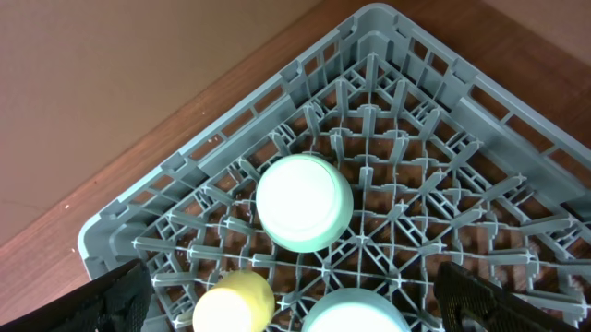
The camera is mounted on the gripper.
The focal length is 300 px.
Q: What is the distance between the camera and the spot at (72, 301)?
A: 6.5 cm
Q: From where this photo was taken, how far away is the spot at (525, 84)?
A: 41.2 cm
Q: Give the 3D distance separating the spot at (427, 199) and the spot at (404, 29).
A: 22.1 cm
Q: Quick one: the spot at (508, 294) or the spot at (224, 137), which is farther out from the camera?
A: the spot at (224, 137)
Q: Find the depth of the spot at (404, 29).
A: 38.3 cm
